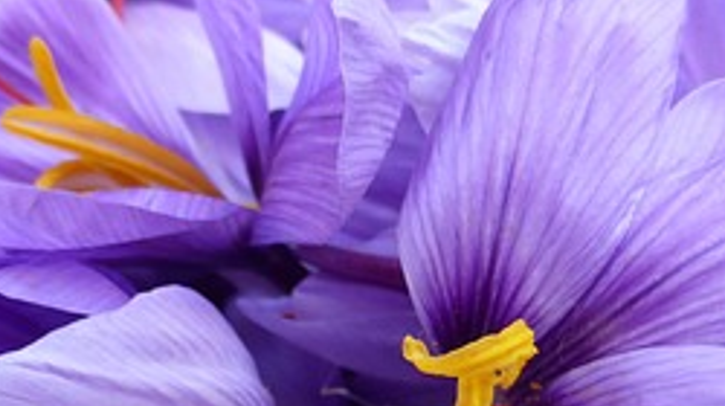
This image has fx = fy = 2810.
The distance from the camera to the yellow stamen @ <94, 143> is 17 cm.
